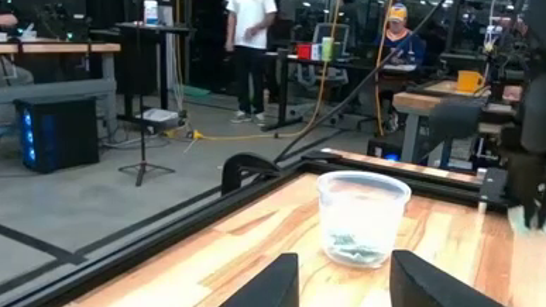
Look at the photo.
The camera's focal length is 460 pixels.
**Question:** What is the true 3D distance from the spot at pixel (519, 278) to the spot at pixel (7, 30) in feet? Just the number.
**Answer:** 10.4

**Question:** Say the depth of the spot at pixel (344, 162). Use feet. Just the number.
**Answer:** 2.8

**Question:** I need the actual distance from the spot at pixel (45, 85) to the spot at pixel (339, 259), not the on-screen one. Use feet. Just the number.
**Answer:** 10.3

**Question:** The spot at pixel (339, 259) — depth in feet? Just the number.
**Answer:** 1.6

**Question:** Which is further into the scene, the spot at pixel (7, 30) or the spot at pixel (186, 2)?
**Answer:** spot at pixel (186, 2)

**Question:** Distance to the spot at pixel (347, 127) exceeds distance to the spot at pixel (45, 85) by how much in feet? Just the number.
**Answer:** 2.8

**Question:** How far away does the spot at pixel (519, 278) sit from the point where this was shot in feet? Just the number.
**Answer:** 1.6

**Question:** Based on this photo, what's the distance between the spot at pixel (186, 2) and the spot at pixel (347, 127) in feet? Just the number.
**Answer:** 7.4

